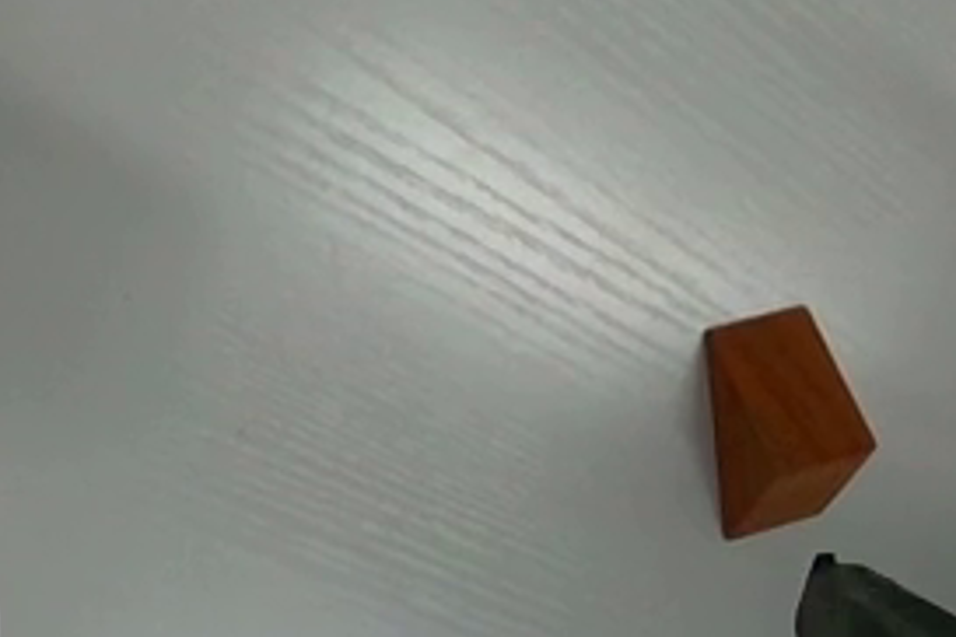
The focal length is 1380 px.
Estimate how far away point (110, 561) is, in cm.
31.3
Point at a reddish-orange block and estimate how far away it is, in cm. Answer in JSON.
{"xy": [796, 439], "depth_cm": 33.3}
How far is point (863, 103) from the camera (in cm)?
33.7
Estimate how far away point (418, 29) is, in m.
0.299
